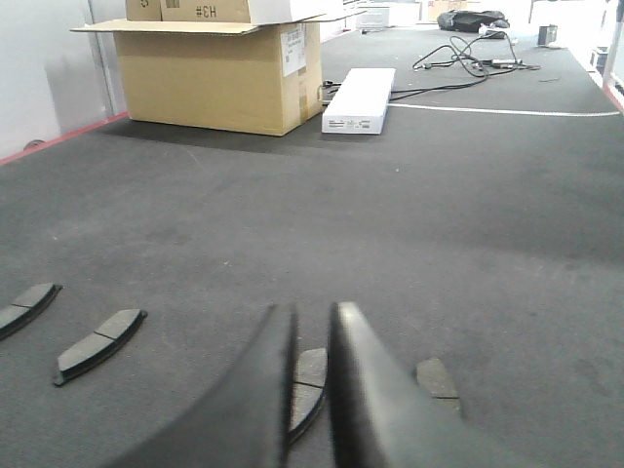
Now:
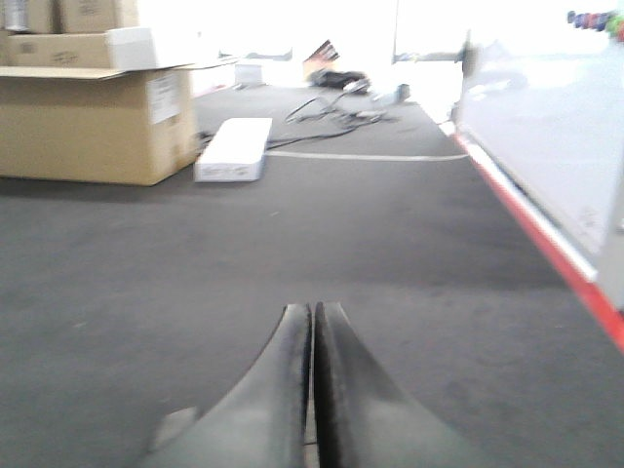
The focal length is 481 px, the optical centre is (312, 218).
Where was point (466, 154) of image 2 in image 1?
[618, 111]
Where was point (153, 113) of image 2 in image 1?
[284, 66]
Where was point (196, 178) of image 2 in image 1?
[322, 130]
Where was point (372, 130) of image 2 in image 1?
[508, 79]
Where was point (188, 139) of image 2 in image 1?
[315, 91]
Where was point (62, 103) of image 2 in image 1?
[206, 56]
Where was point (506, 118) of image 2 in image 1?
out of view
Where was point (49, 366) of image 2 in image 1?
[203, 296]
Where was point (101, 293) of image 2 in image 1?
[242, 237]
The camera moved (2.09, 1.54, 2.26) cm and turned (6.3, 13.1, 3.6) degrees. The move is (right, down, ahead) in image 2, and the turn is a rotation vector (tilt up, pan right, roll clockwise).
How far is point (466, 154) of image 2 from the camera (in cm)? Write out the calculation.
Match in image 1: (618, 111)
Lens distortion: small
With the camera's turn undone = (618, 111) rotated by (-6.3, -13.1, -3.6) degrees = (472, 160)
Parallax in x = 472 - 466 = 6 px, too small to triangulate
Depth by eye ≈ 136.6 cm
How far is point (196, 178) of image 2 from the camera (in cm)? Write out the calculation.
Match in image 1: (322, 130)
Lens distortion: small
With the camera's turn undone = (322, 130) rotated by (-6.3, -13.1, -3.6) degrees = (207, 186)
Parallax in x = 207 - 196 = 11 px
Pixels from centre = 207 - 312 = -105 px
Depth = (focal length * move right - pixels from centre * move ahead) / parallax = (481 * 2.09 - (-105) * 2.26) / 11 = (1005.29 - (-237.3)) / 11 = 1242.59 / 11 = 113.0 cm
